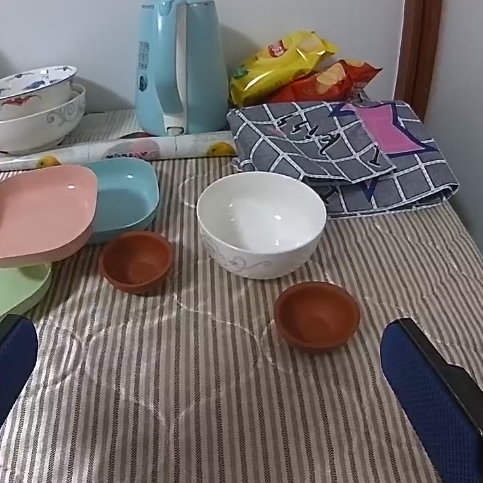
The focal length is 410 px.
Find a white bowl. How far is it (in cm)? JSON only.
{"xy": [261, 222], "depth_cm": 42.4}
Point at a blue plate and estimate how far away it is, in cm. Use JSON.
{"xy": [126, 201], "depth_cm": 48.7}
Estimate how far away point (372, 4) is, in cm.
63.0
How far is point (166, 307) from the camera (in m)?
0.36
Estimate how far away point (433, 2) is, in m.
0.57
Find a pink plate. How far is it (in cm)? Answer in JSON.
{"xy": [35, 216], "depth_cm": 42.3}
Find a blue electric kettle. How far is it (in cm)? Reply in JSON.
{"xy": [181, 71], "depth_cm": 52.8}
